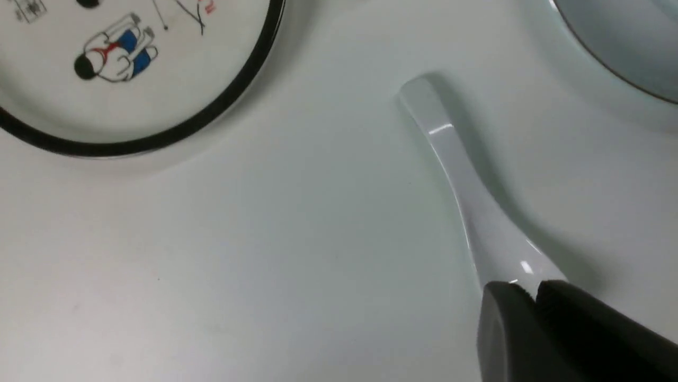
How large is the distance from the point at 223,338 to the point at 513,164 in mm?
176

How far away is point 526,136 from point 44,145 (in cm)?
24.2

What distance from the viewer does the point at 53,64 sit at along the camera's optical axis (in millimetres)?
258

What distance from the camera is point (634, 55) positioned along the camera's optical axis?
229 mm

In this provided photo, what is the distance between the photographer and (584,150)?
24.1 centimetres

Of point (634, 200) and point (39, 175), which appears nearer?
point (634, 200)

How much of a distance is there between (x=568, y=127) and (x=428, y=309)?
0.116m

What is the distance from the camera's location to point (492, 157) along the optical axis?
0.244 metres

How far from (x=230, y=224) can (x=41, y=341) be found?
0.411 feet

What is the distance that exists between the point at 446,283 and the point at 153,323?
157 millimetres

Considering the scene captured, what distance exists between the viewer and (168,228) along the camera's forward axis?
0.849ft

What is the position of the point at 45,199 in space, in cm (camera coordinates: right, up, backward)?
(-16.3, -0.1, -26.5)

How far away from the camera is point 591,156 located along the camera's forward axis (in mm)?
240

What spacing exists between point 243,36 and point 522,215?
16.8cm

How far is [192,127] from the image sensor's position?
0.767 ft

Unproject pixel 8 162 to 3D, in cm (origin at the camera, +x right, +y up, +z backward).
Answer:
(-18.5, 1.9, -26.7)

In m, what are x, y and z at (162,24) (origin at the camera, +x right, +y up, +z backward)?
(-0.094, 0.091, -0.253)

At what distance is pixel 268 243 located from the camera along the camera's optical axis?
254 millimetres

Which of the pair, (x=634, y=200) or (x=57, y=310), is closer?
(x=634, y=200)

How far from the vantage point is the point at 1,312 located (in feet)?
0.876
